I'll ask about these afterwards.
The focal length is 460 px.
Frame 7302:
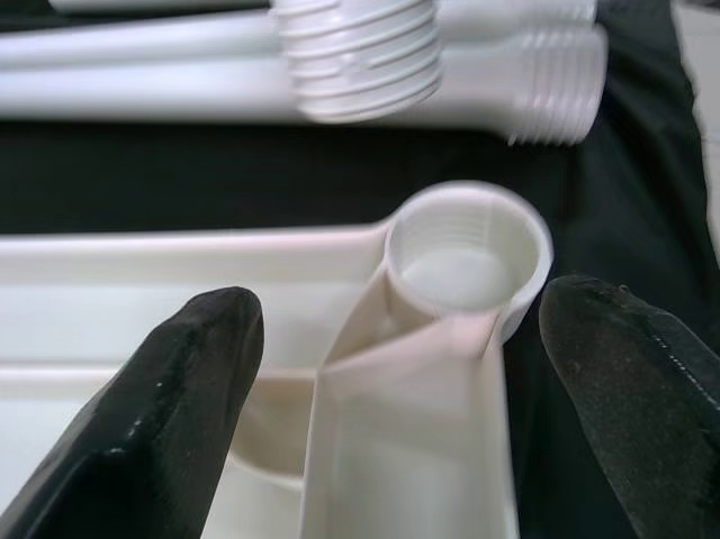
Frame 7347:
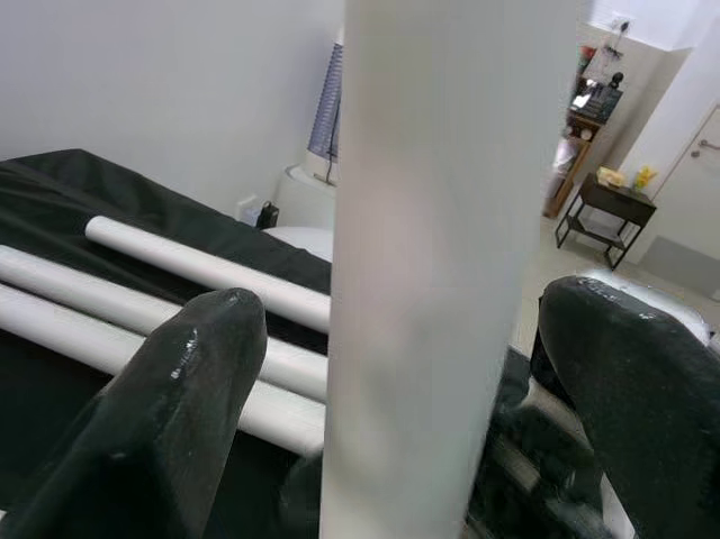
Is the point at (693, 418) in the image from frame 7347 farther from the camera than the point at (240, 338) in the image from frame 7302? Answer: nope
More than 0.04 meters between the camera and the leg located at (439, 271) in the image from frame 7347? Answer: yep
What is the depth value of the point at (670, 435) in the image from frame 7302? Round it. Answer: 0.06 meters
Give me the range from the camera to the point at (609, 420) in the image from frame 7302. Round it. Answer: 0.08 meters
